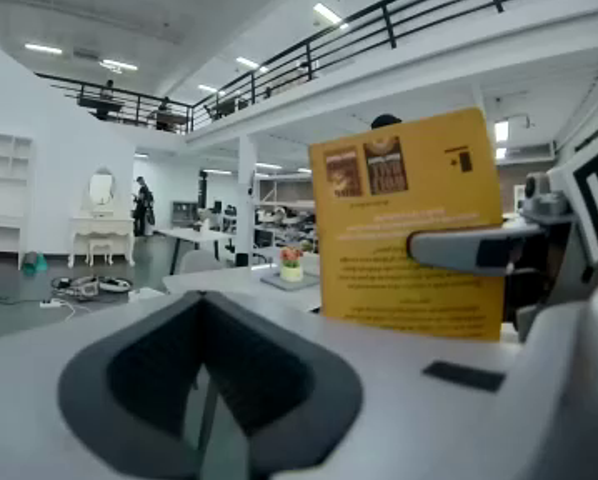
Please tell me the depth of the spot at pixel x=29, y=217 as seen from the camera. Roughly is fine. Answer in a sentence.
The depth is 7 feet.

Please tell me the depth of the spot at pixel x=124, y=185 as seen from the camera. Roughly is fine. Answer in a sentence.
The depth is 11 feet.

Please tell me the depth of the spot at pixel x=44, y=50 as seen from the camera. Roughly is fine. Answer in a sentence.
The depth is 11 feet.

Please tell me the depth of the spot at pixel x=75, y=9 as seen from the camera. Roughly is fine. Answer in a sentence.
The depth is 9 feet.

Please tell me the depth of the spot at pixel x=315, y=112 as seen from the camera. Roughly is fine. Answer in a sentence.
The depth is 10 feet.

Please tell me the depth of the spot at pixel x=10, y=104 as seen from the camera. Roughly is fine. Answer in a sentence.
The depth is 5 feet.

